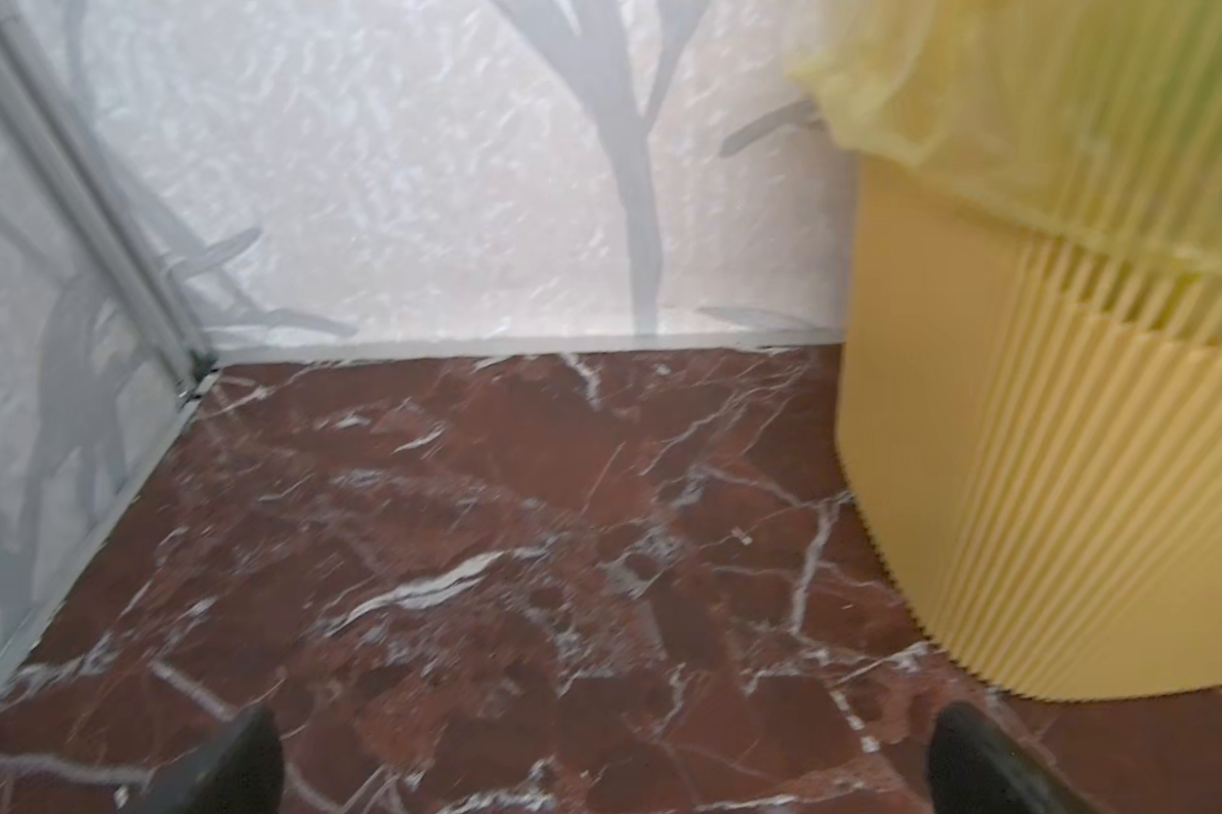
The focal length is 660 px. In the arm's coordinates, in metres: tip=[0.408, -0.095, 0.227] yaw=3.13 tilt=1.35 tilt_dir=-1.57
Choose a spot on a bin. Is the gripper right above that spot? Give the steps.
Bin: at (1143, 448)
Spot straight below the gripper: below the image
Error right in the image: about 0.154 m
Error up in the image: about 0.090 m
Image right, in the arm's axes = (cos(yaw), sin(yaw)) = (cos(3.13), sin(3.13)) = (-1.000, 0.012)
Image up, in the arm's axes = (-sin(yaw), cos(yaw)) = (-0.012, -1.000)
Move = error right * image right + error up * image up = 0.154 * (-1.000, 0.012) + 0.090 * (-0.012, -1.000) = (-0.155, -0.088) m
New position = tip + move = (0.408, -0.095) + (-0.155, -0.088) = (0.253, -0.183) m
Distance to move = sqrt((-0.155)^2 + (-0.088)^2) = 0.178 m
Lined up (within 0.02 m)? 0.178 >= 0.02, so no
